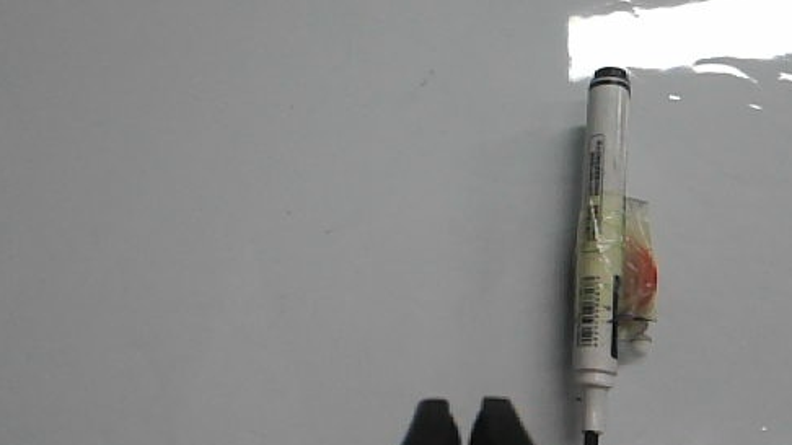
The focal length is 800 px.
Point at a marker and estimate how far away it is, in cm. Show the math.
Position in the image: (602, 207)
Edge pixels: (575, 260), (621, 262)
Size in the image = √((621 − 575)² + (262 − 260)²) = 46 px
Actual size ≈ 1.5 cm
Depth = focal length × actual size ÷ size in the image = 800 × 1.5 ÷ 46 = 26.1 cm
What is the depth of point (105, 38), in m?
0.33
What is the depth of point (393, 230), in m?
0.30
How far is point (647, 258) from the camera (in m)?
0.28
